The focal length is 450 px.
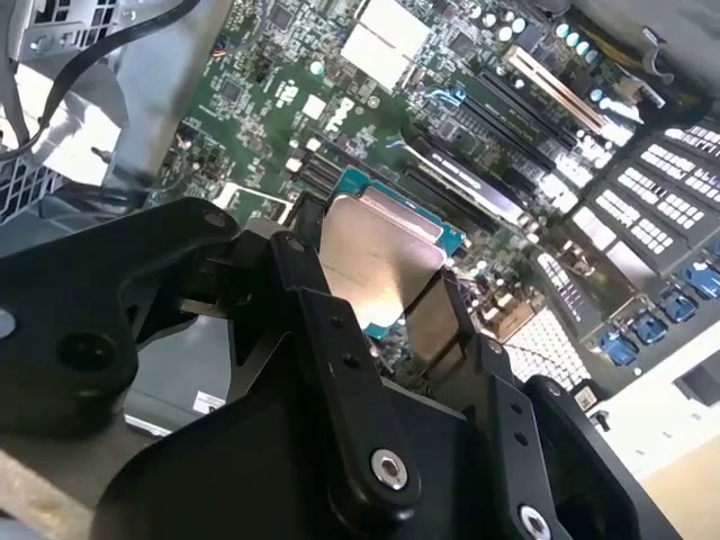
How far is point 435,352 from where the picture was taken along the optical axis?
13.1cm

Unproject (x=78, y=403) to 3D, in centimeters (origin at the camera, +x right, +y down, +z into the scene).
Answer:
(-3.6, 1.7, 5.6)

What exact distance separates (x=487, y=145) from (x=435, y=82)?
6.0 cm

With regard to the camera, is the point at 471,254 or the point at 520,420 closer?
the point at 520,420

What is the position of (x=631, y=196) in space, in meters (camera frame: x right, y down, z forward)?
(0.190, -0.051, 0.307)

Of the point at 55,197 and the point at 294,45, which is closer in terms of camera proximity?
the point at 294,45

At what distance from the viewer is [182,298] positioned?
98mm

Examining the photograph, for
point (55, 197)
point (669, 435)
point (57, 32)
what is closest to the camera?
point (57, 32)

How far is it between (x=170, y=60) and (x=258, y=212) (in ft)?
0.402

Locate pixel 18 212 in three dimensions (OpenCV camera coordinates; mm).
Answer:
(-239, -40, 309)

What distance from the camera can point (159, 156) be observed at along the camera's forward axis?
0.347 meters

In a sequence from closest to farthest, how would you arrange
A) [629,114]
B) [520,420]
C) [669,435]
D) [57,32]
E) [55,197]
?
[520,420] → [57,32] → [629,114] → [55,197] → [669,435]

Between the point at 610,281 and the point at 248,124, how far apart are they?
271mm

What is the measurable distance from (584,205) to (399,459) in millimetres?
338

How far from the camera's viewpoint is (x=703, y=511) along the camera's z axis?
69.7 cm

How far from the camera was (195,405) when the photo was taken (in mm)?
306

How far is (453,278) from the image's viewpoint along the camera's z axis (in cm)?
15.1

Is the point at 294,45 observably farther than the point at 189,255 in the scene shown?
Yes

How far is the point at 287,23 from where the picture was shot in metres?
0.285

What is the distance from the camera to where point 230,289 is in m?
0.104

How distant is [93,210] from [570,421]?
0.393 m

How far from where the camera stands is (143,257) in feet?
0.271

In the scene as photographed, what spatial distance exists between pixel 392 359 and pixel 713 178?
28.7 centimetres
